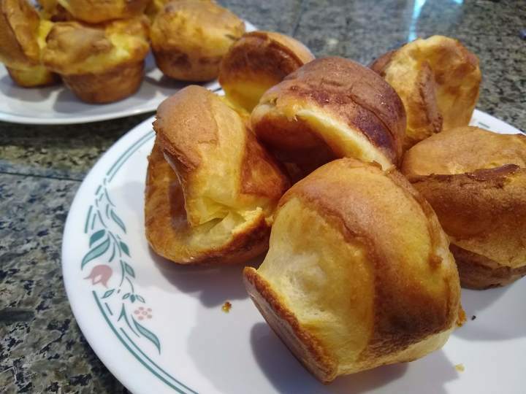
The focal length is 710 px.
[INFO] farther object (point 294,233 | point 219,219): Point 219,219.
[INFO] closer one (the baked pastry at 357,272, point 435,55): The baked pastry at 357,272.
[INFO] Distance (the baked pastry at 357,272, point 219,219): 77 millimeters.
[INFO] point 330,96 distance from lens: 289 millimeters.
[INFO] 3D dist point 435,55 to point 330,96: 83 millimeters.
